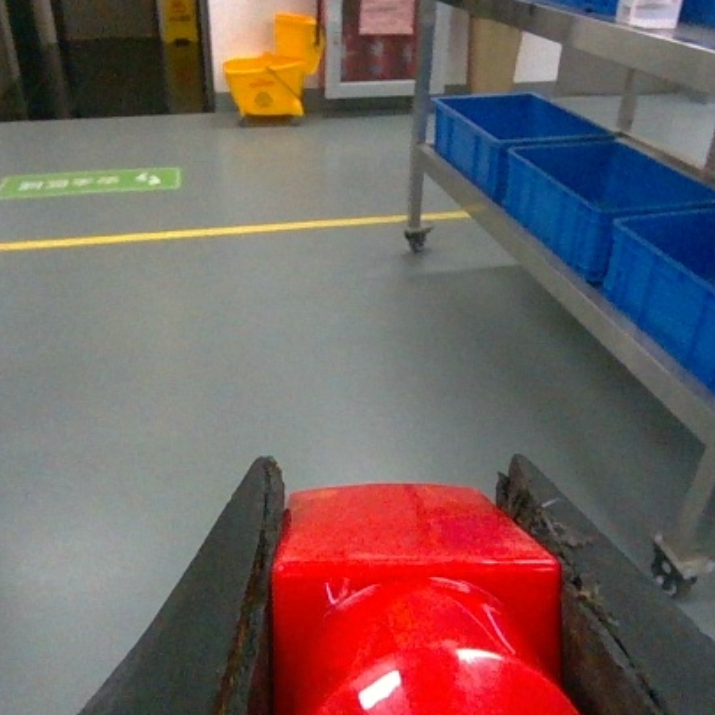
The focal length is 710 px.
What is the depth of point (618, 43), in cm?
125.8
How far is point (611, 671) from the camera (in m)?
0.064
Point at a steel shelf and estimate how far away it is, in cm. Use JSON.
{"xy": [669, 66], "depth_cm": 113.2}
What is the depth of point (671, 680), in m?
0.063
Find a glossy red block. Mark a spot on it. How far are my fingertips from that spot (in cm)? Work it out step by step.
Where the fingertips would meet: at (389, 489), depth ≈ 10.1 cm
Glossy red block: at (415, 585), depth ≈ 7.7 cm
Forward = object depth - fingertip depth = 7.7 - 10.1 = -2.4 cm
Right of the fingertips ≈ 0.1 cm
Down from the fingertips ≈ 0.5 cm
Total distance = sqrt(forward^2 + right^2 + down^2) = sqrt((-2.4)^2 + 0.1^2 + 0.5^2) = 2.5 cm
